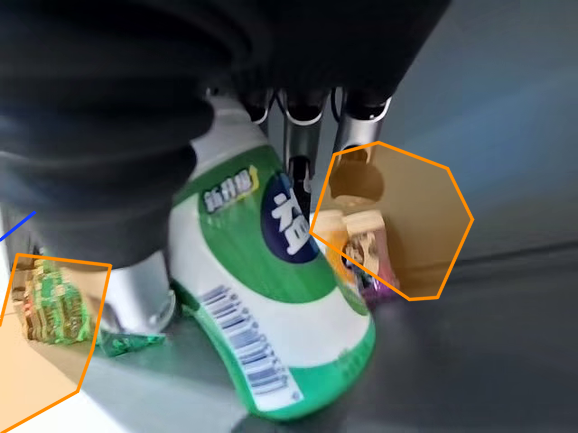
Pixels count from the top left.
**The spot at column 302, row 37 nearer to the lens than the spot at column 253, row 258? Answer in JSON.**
{"result": true}

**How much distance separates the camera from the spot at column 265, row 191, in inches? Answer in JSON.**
{"result_in": 3.4}

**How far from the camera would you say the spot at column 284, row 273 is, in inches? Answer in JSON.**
{"result_in": 3.4}

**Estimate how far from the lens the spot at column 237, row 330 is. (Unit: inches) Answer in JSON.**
{"result_in": 3.4}

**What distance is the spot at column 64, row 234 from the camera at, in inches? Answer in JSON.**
{"result_in": 2.5}

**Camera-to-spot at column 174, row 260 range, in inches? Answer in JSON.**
{"result_in": 3.3}

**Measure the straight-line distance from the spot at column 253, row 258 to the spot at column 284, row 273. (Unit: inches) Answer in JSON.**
{"result_in": 0.4}

